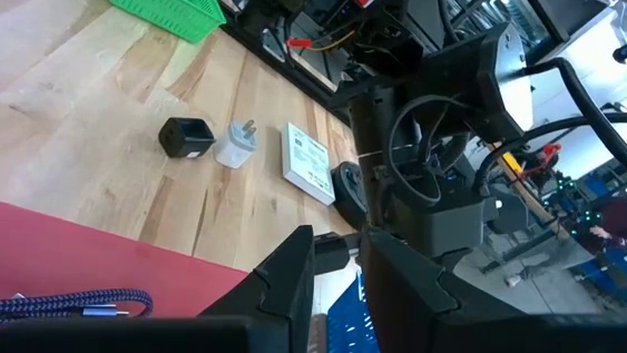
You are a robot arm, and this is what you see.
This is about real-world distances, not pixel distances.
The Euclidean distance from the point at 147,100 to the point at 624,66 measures 501 centimetres.
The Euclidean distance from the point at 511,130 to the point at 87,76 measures 36 centimetres.
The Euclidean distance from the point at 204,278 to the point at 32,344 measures 21 centimetres.
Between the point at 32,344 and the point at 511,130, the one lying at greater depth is the point at 511,130.
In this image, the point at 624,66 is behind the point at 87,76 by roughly 350 centimetres.
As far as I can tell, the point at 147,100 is 38 centimetres from the camera.
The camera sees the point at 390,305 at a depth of 8 centimetres.
